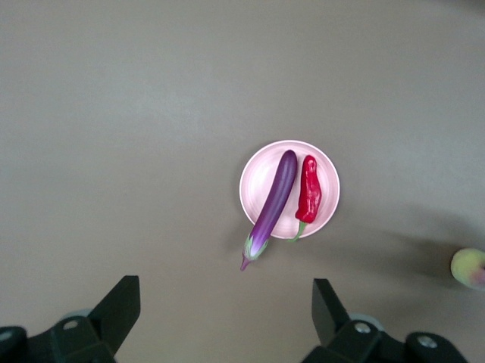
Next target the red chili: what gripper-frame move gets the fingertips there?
136 millimetres right / 15 millimetres up / 402 millimetres forward

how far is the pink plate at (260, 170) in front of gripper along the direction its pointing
443 millimetres

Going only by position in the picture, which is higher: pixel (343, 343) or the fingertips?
the fingertips

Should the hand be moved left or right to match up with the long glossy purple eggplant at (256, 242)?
right

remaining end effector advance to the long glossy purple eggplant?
380 millimetres

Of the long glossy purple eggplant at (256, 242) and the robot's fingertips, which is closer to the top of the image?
the long glossy purple eggplant at (256, 242)

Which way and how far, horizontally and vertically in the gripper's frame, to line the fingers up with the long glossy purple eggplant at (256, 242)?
31 millimetres right / 79 millimetres down

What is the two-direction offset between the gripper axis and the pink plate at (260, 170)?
41 millimetres right / 53 millimetres up

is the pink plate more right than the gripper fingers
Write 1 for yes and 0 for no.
1

